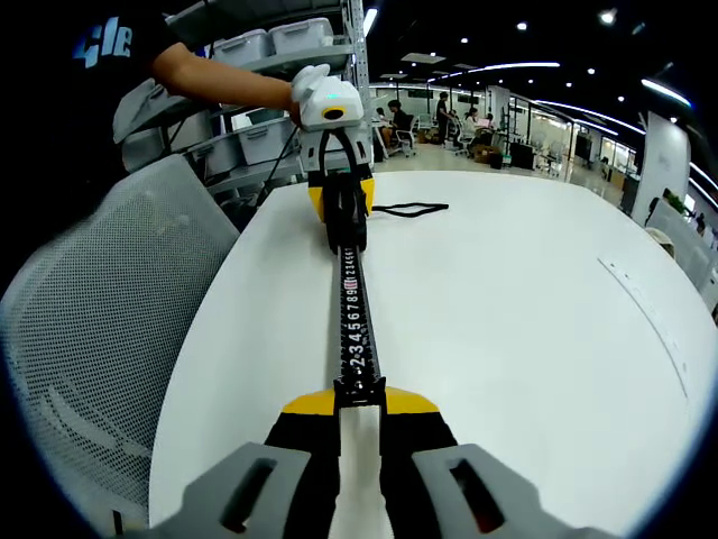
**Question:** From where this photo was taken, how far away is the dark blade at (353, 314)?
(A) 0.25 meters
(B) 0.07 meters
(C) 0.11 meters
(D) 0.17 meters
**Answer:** D

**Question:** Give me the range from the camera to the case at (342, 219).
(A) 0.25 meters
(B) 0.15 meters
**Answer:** A

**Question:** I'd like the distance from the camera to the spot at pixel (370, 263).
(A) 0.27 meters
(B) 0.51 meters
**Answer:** A

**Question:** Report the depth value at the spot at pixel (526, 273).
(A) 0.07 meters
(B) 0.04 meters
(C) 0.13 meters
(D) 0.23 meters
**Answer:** D

